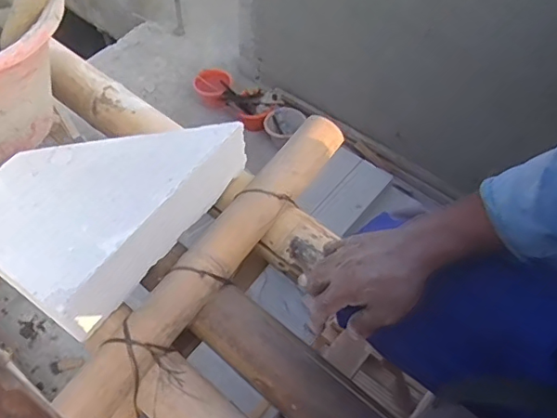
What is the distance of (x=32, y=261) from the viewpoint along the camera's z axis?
22.83 inches

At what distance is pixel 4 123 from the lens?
70.4 cm

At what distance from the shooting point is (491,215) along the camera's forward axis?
17.68 inches

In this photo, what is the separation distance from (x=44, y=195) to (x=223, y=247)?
0.722 feet

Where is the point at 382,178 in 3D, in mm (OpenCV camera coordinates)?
(531, -155, 2771)

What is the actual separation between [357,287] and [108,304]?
31.0 centimetres

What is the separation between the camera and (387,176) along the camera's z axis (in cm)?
281.9

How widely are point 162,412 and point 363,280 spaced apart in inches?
11.05

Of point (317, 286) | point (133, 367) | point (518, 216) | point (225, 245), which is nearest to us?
point (518, 216)

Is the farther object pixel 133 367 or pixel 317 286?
pixel 133 367

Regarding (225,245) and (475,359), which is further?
(225,245)

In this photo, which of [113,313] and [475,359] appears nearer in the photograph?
[475,359]

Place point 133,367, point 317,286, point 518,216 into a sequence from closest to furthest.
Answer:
point 518,216
point 317,286
point 133,367

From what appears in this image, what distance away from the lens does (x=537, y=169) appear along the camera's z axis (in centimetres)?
44.1

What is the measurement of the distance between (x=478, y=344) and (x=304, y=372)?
193 millimetres

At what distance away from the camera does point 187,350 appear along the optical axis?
67.4cm

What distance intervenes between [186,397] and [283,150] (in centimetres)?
35.0

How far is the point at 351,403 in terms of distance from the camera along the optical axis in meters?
0.594

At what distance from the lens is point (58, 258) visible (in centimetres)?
58.7

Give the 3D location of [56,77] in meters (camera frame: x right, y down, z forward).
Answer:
(-0.370, -0.218, 0.880)

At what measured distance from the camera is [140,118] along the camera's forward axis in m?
0.825

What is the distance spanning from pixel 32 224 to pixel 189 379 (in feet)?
0.827

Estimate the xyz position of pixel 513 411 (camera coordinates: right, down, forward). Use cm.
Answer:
(19.2, 16.5, 44.2)
